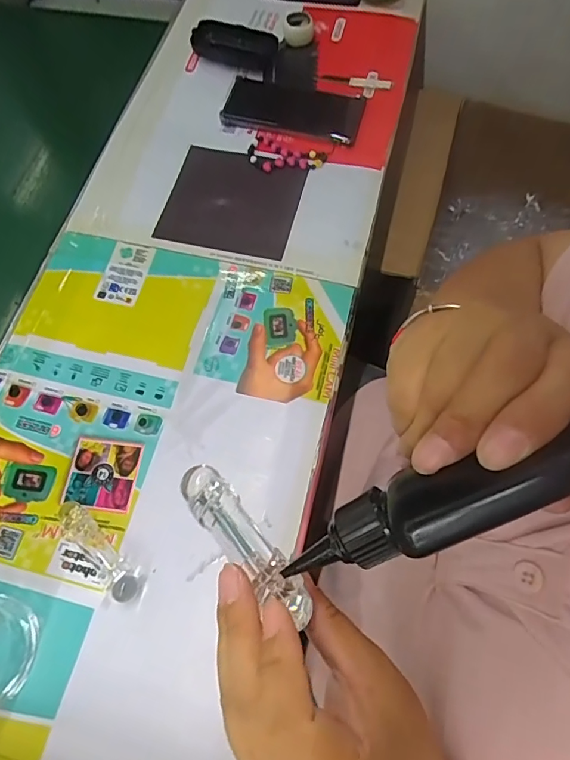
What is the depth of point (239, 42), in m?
0.600
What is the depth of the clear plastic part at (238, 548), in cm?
22.2
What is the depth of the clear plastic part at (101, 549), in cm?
38.6
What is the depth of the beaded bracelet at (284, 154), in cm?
55.2
